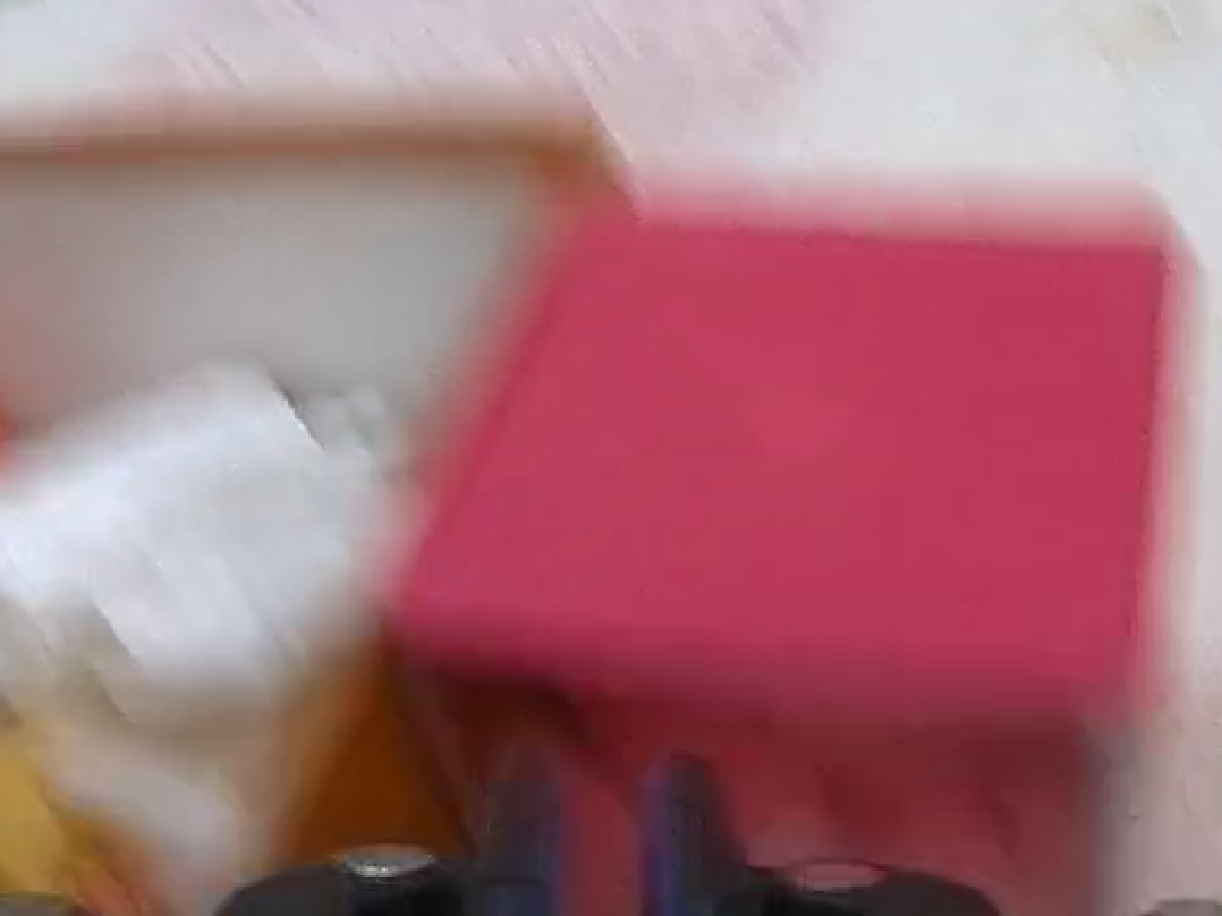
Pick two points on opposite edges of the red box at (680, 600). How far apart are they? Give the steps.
Actual span: about 11.1 cm
Edge pixels: (393, 592), (1150, 614)
Span in pixels = sqrt((1150 - 393)^2 + (614 - 592)^2) = 757 px
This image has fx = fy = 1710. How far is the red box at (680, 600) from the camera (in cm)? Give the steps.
Distance from the camera = focal length * actual span / span in pixels = 1710 * 11.1 / 757 = 25.1 cm
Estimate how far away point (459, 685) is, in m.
0.258
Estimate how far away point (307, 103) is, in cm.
61.6
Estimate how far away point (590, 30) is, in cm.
61.9
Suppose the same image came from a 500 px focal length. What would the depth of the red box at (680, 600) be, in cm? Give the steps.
Distance from the camera = focal length * actual span / span in pixels = 500 * 11.1 / 757 = 7.3 cm
